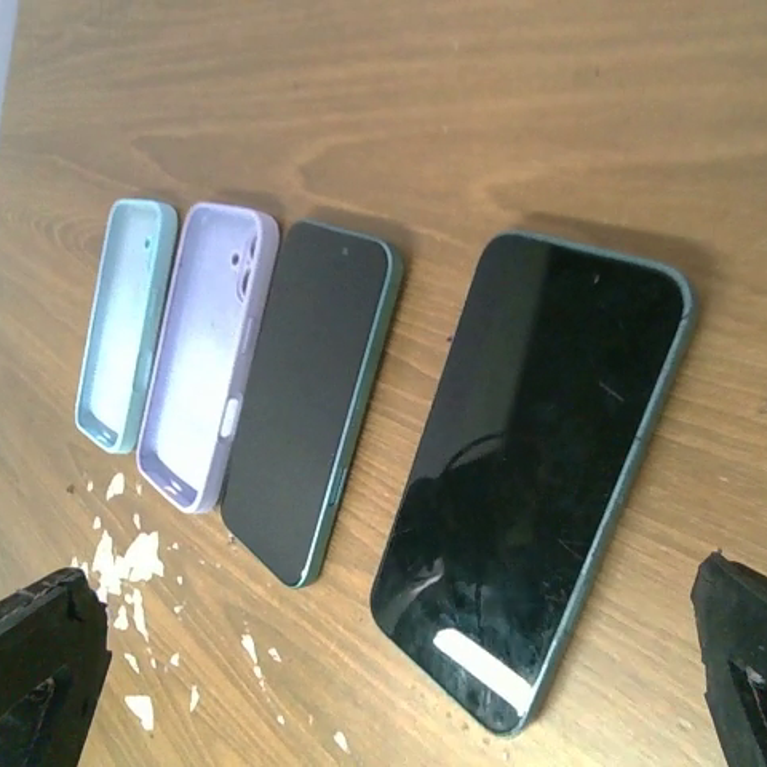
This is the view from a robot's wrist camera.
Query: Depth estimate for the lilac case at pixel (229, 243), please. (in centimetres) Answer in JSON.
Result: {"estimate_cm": 31.5}
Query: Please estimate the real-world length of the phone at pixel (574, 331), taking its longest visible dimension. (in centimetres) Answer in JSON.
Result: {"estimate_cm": 14.5}
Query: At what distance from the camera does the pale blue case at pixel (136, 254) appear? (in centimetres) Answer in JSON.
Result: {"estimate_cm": 38.6}
